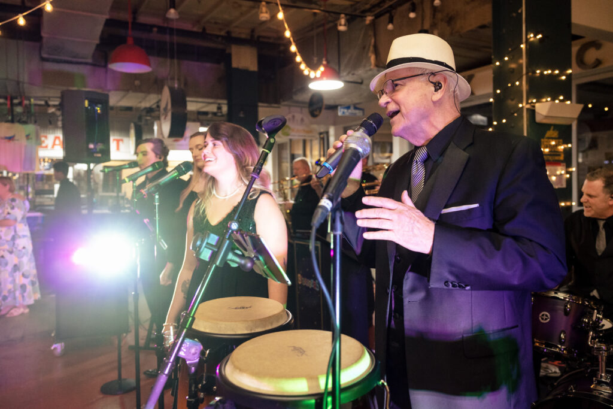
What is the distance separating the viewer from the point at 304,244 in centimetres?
420

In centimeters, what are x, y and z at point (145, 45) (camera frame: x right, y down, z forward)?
(-352, -348, 928)

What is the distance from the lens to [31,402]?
3.38 meters

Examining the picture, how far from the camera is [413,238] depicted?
1.18 meters

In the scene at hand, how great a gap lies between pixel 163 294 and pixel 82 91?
2.79 m

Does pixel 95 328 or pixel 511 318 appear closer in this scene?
pixel 511 318

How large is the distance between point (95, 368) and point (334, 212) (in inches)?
159

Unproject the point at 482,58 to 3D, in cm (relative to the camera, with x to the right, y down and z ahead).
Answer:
(375, -310, 902)

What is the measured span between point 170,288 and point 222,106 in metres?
10.00

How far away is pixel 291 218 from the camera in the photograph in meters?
5.71

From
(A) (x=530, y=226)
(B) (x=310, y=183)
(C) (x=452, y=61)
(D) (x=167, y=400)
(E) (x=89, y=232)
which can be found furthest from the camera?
(E) (x=89, y=232)

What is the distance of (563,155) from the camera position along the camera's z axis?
4.55 meters

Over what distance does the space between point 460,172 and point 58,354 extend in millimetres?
4646

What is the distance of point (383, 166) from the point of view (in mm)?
5203

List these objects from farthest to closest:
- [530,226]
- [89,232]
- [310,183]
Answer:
[89,232] > [310,183] > [530,226]

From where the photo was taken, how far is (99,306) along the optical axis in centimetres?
480

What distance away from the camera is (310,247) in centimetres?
105

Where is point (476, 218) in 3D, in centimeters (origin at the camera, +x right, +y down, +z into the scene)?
(56, 5, 139)

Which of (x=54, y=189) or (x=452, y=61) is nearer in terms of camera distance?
(x=452, y=61)

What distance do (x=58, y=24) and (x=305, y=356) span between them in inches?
270

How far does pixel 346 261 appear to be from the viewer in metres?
3.76

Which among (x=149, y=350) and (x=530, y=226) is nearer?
(x=530, y=226)

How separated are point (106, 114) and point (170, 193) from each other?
1.89 metres
